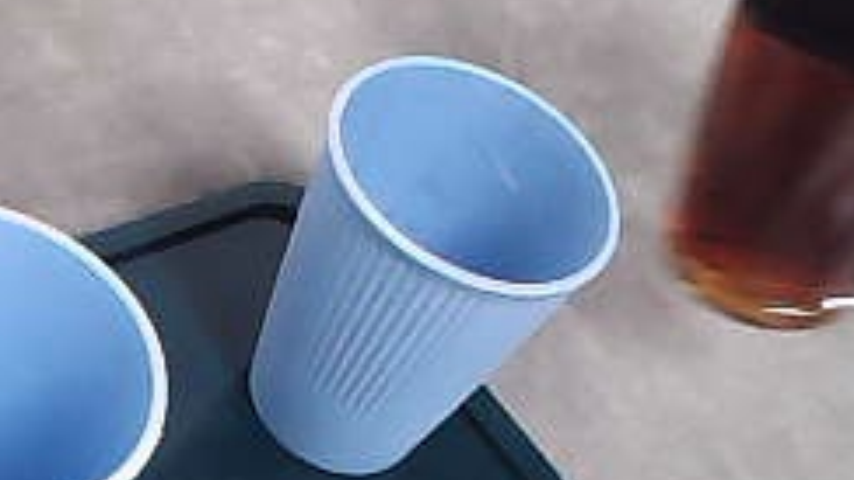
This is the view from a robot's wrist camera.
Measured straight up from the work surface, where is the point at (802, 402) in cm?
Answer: Its height is 0.0 cm.
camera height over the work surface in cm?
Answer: It's 37.0 cm up.
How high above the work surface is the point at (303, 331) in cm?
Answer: It's 5.1 cm up.
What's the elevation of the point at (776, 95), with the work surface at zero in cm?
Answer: It's 12.9 cm up.
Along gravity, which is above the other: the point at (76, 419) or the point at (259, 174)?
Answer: It's the point at (76, 419).
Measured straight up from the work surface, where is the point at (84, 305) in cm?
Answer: Its height is 10.3 cm.
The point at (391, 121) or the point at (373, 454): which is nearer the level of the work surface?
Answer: It's the point at (373, 454).
